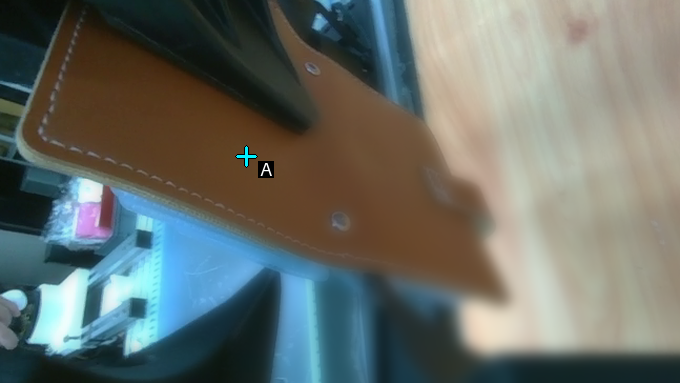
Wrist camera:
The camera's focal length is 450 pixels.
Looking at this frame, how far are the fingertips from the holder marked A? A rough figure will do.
Approximately 53 mm

